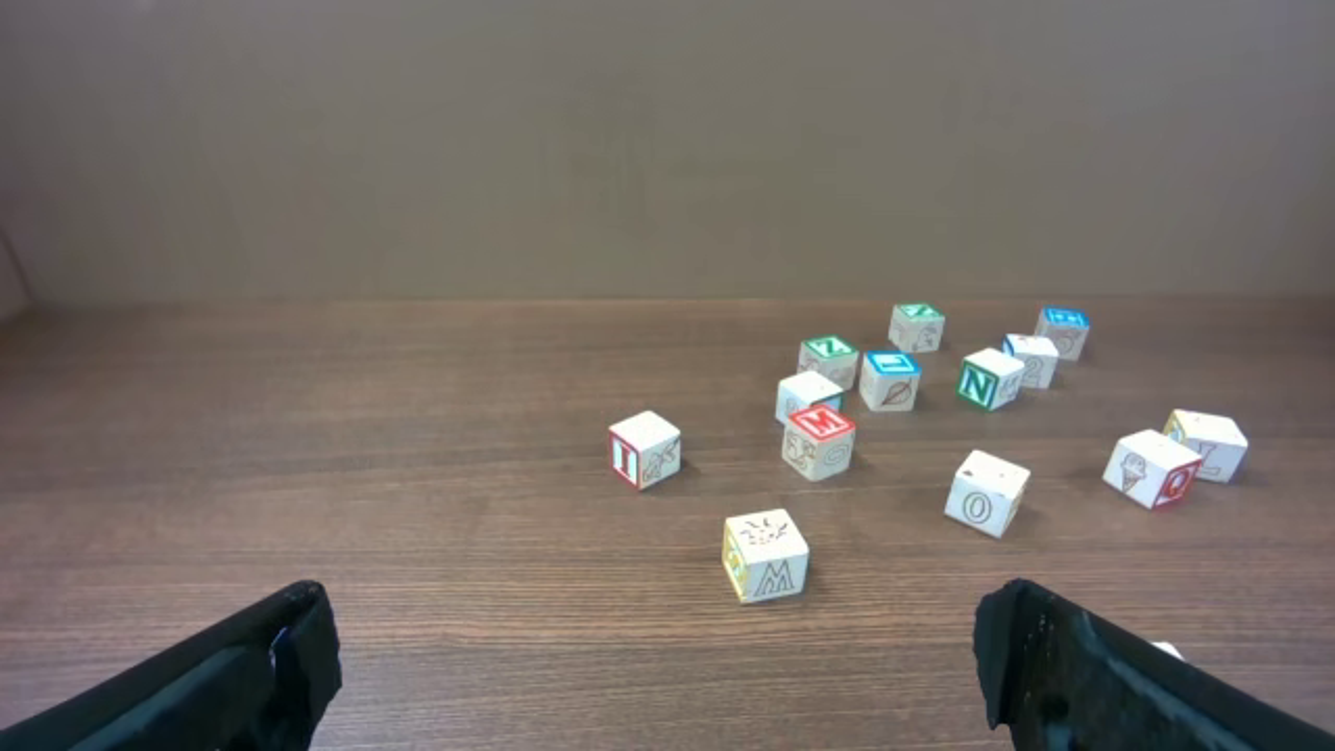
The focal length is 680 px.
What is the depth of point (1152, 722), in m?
0.07
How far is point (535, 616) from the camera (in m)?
0.31
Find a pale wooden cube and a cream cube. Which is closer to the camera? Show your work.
Pale wooden cube: pixel (766, 553), depth: about 30.7 cm
Cream cube: pixel (1152, 470), depth: about 37.0 cm
Compare the depths: 30.7 < 37.0
Closer to the camera: pale wooden cube
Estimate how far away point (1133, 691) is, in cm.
6.8
